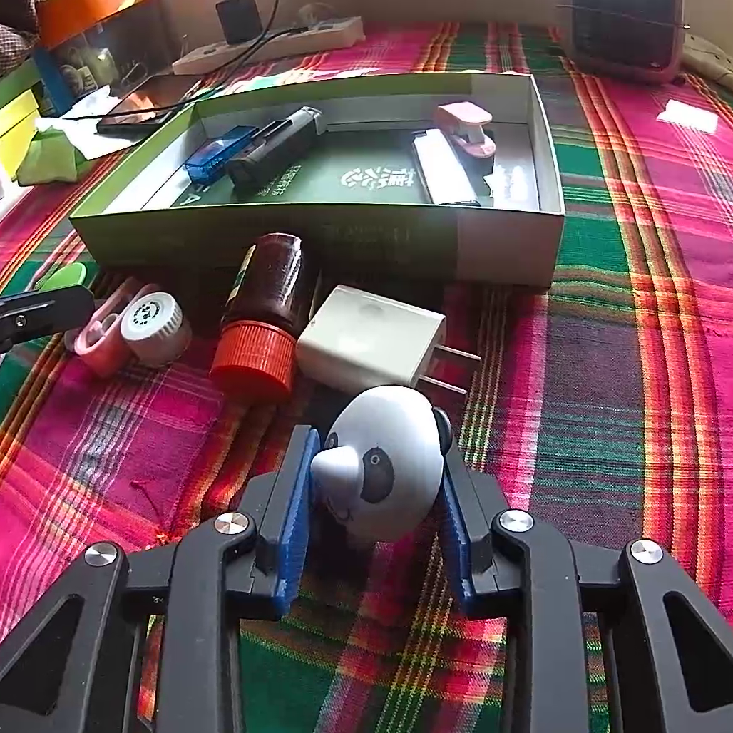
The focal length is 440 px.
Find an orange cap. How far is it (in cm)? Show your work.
Position in the image: (253, 366)
Endpoints: (215, 354), (294, 367)
Size in the image = √((294 − 215)² + (367 − 354)²) = 80 px
Actual size ≈ 2.5 cm
Distance = focal length × actual size / size in the image = 440 × 2.5 / 80 = 13.8 cm
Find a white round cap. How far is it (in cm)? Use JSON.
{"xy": [154, 328], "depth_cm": 15.8}
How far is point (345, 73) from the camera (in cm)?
35.6
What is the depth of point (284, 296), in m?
0.14
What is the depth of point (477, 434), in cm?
13.1
